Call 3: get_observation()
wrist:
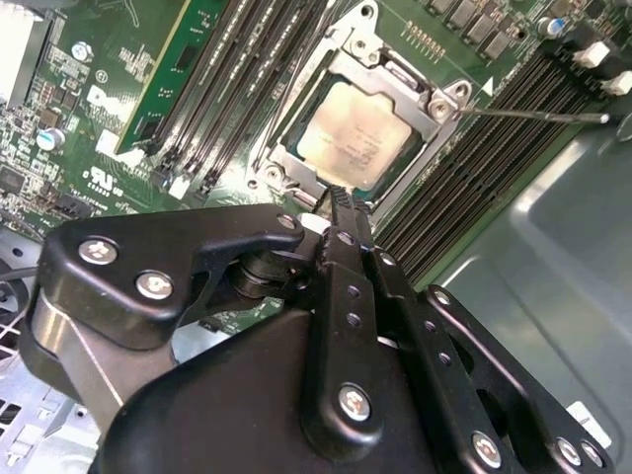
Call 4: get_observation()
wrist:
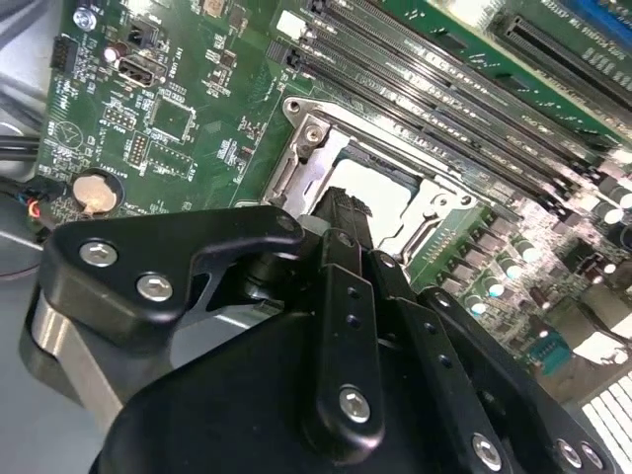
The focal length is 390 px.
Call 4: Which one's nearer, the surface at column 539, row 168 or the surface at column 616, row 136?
Out of the surface at column 539, row 168 and the surface at column 616, row 136, closest to the camera is the surface at column 616, row 136.
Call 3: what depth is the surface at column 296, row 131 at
The surface at column 296, row 131 appears at a camera distance of 184 mm.
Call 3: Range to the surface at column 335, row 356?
From where the picture was taken, the surface at column 335, row 356 is about 69 mm away.
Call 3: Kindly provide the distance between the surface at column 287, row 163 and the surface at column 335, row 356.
Between the surface at column 287, row 163 and the surface at column 335, row 356, the distance is 134 mm.
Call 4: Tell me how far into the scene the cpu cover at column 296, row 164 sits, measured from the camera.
Looking through the camera, the cpu cover at column 296, row 164 is about 176 mm away.
